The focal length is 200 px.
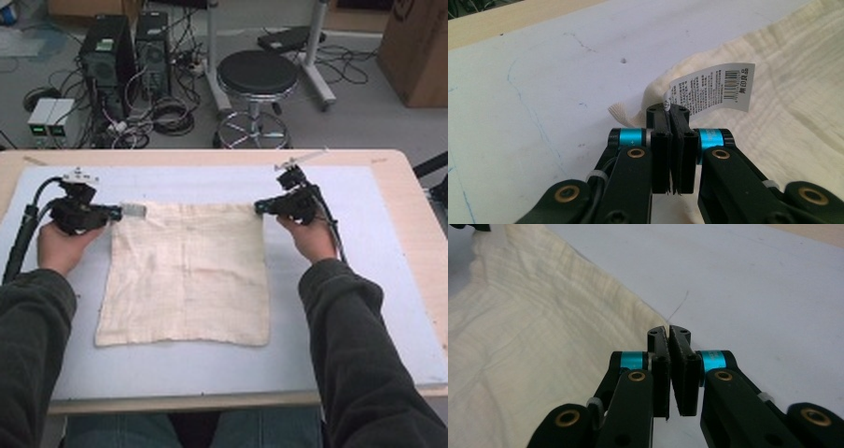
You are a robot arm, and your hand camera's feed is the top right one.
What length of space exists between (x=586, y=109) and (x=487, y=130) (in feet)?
0.23

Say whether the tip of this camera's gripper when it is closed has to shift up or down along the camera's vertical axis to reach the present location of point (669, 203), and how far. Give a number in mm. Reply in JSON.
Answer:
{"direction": "down", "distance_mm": 52}

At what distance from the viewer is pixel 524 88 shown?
0.550 feet

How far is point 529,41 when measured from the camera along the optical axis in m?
0.20

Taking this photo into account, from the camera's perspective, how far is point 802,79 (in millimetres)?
198

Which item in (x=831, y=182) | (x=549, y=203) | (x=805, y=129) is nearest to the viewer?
(x=549, y=203)

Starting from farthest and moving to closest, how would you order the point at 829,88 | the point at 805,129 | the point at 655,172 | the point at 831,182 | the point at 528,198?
the point at 829,88 → the point at 805,129 → the point at 831,182 → the point at 528,198 → the point at 655,172

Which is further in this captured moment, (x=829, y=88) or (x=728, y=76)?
(x=829, y=88)

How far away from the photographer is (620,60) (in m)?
0.19

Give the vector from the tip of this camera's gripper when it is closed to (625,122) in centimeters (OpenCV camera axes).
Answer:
(-2.5, 0.1, 4.1)

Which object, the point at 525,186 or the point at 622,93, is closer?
the point at 525,186

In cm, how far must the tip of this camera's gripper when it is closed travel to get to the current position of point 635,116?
5.0

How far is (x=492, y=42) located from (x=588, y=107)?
0.12 m

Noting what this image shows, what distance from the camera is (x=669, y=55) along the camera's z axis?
20.2 centimetres

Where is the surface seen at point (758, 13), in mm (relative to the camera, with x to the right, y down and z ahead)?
(144, -127, 258)

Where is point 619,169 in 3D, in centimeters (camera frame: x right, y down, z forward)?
(-0.8, 1.8, 6.4)

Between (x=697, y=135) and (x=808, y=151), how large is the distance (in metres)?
0.14

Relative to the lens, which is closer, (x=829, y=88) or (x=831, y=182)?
(x=831, y=182)

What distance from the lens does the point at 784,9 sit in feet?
0.88

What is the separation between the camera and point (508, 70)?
0.18 metres

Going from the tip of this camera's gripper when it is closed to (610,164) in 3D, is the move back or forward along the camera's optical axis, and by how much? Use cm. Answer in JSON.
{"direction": "back", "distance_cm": 3.8}

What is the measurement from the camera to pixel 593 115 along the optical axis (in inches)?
6.29

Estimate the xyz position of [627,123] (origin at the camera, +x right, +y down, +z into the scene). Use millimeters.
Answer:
(-15, 9, 154)

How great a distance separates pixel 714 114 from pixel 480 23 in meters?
0.25

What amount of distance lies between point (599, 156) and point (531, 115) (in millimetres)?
64

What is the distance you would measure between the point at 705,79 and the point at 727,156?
6.9cm

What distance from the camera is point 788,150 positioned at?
159 millimetres
